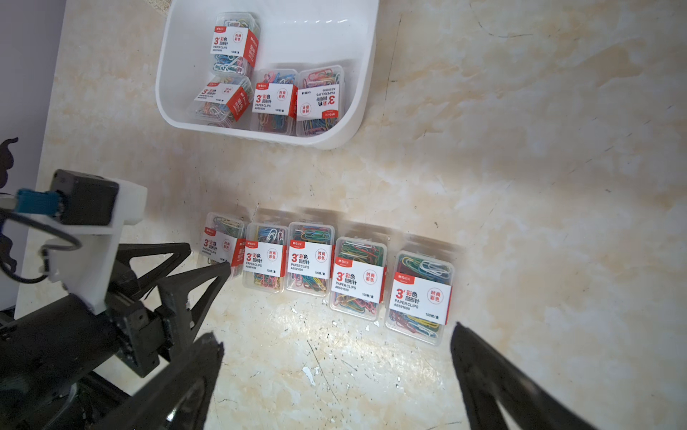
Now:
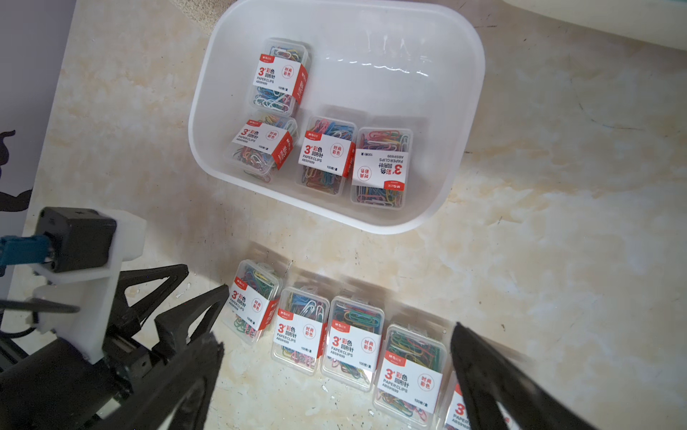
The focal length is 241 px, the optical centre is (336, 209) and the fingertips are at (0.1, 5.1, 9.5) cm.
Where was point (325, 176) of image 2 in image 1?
[275, 119]
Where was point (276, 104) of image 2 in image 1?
[232, 67]
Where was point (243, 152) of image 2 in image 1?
[204, 107]
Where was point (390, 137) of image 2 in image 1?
[326, 77]
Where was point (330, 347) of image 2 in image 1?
[290, 264]
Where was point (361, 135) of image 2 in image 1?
[302, 80]
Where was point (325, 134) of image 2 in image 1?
[272, 82]
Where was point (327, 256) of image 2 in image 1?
[287, 193]
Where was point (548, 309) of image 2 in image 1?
[471, 201]
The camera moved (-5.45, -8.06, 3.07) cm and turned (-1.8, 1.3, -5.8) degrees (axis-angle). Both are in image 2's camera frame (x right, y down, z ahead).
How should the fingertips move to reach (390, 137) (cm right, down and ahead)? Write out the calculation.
In image 1: (326, 77)
Lens distortion: small, but non-square pixels can throw off triangulation
Depth by eye: about 22.7 cm
Right of the camera: about 5.1 cm
Down from the camera: about -6.3 cm
Offset = (right, down, depth) - fingertips = (5.1, -6.3, 22.7) - (0.1, 5.1, 9.5) = (5.0, -11.4, 13.2) cm
Between the fingers? no
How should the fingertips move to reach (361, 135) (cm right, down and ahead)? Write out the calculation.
In image 1: (302, 80)
Lens distortion: small, but non-square pixels can throw off triangulation
Depth by eye: about 23.3 cm
Right of the camera: about 2.4 cm
Down from the camera: about -6.7 cm
Offset = (right, down, depth) - fingertips = (2.4, -6.7, 23.3) - (0.1, 5.1, 9.5) = (2.3, -11.8, 13.8) cm
Between the fingers? no
